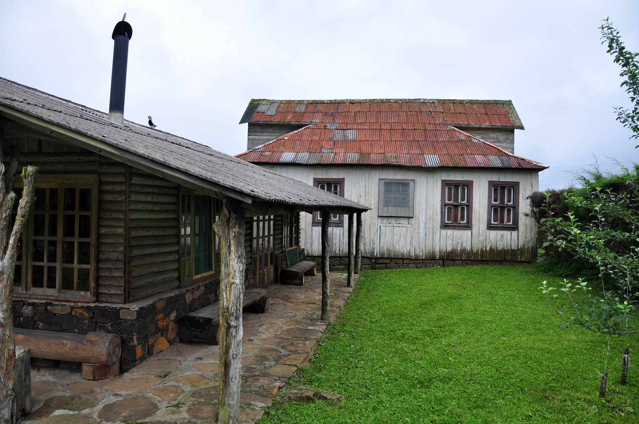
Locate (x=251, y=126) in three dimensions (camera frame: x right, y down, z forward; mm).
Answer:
(-2900, -3681, 18266)

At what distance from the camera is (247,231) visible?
31.5 feet

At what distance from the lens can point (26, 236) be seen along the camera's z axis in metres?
5.66

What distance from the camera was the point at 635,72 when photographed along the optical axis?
3891 millimetres

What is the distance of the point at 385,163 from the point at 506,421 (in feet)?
34.4

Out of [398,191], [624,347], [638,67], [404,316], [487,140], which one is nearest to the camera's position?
[638,67]

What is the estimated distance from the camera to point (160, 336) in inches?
232

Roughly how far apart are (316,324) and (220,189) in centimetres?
436

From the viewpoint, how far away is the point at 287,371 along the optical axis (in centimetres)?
534

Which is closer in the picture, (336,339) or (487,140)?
(336,339)

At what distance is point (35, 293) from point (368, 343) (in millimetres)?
4814

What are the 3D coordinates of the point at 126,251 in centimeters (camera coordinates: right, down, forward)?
(-248, 51, 548)

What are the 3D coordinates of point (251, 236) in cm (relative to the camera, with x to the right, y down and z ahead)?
(-157, 57, 986)

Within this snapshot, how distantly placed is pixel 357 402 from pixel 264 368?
133 centimetres

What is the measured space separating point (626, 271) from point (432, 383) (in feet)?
8.43

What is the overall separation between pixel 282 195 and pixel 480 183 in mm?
10445

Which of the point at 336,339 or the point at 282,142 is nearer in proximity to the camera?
the point at 336,339

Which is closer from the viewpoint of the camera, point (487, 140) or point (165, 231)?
point (165, 231)

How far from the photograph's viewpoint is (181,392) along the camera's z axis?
15.2 ft

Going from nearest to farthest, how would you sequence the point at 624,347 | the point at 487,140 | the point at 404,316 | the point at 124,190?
1. the point at 124,190
2. the point at 624,347
3. the point at 404,316
4. the point at 487,140

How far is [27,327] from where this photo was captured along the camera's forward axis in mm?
5594

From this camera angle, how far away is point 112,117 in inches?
285

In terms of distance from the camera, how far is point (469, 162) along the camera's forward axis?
14.1 m
